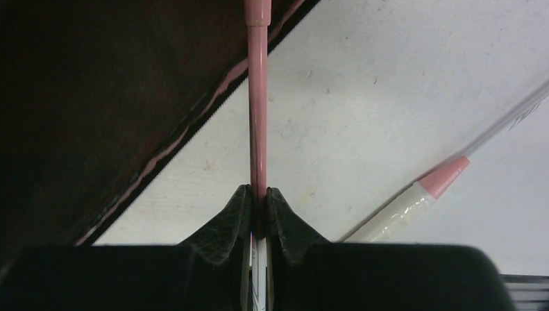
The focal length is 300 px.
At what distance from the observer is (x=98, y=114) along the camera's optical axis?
0.203m

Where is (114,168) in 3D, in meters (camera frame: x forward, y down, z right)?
(0.229, 0.010, -0.125)

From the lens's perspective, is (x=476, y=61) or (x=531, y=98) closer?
(x=476, y=61)

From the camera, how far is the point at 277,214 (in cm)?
10.1

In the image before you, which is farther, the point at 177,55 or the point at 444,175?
the point at 444,175

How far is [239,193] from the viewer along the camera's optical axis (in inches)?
4.98

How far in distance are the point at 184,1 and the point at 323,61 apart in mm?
100

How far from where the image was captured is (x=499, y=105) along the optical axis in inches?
10.40

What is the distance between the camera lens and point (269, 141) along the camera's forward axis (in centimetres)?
24.5

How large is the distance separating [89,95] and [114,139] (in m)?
0.036

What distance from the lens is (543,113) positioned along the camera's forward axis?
0.908 ft

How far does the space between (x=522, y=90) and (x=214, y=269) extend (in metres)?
0.315

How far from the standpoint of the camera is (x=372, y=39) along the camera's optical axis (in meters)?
0.214

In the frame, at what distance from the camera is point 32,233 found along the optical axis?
0.249 metres

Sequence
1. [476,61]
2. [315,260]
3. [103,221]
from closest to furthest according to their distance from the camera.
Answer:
1. [315,260]
2. [476,61]
3. [103,221]

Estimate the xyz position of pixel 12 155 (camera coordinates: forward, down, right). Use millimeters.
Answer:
(208, 0, -188)

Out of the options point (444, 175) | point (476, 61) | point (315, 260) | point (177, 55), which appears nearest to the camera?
point (315, 260)

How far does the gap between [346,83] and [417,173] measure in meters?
0.127

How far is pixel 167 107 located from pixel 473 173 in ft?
0.967

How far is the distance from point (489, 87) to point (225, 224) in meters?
0.262

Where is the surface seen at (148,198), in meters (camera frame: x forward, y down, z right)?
(0.257, 0.037, -0.109)

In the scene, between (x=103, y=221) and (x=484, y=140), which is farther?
(x=484, y=140)

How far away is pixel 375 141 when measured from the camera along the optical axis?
263mm
